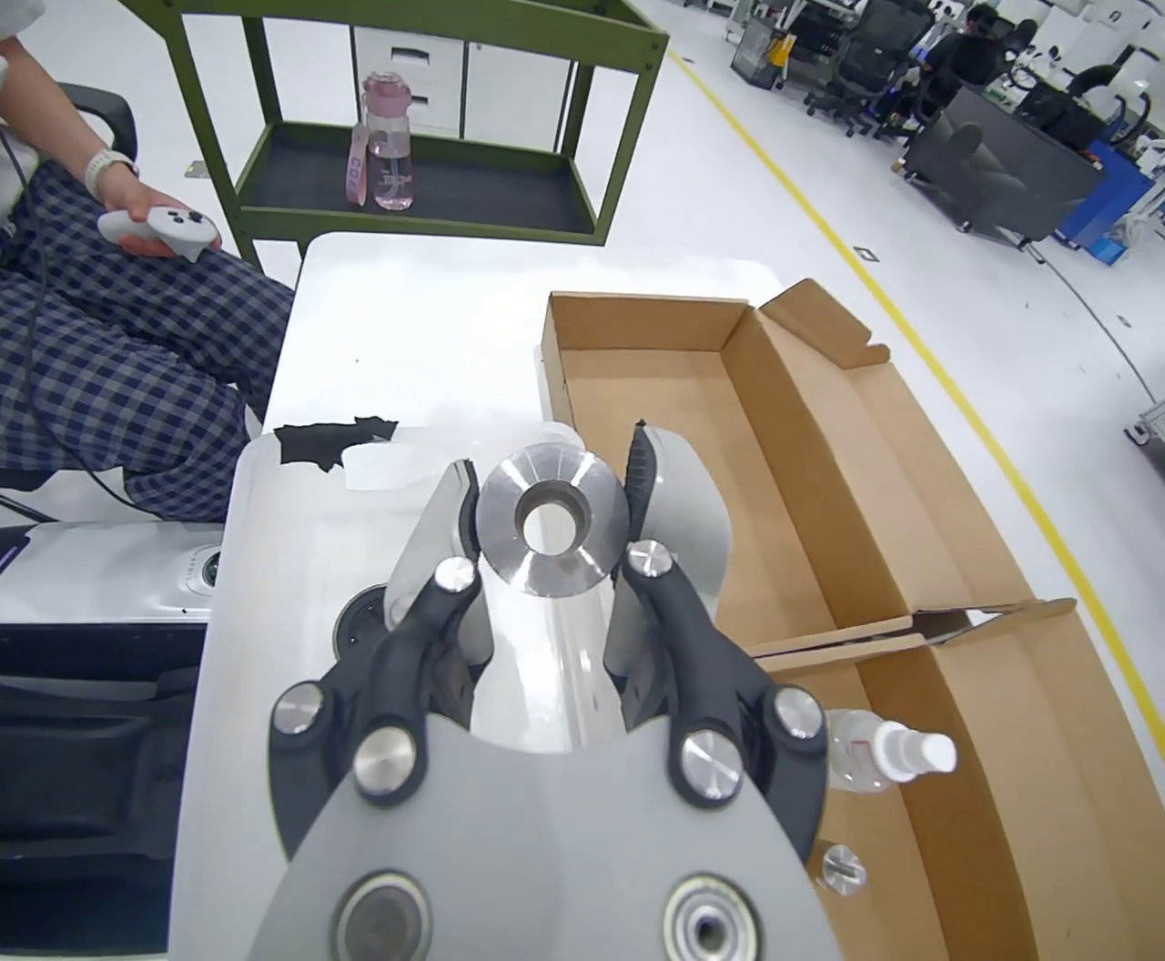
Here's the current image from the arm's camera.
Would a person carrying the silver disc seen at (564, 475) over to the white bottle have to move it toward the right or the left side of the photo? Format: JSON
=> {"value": "right"}
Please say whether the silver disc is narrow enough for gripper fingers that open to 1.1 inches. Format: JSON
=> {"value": false}
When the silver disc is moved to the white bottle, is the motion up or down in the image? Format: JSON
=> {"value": "down"}
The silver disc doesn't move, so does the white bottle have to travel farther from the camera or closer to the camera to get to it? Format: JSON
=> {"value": "closer"}
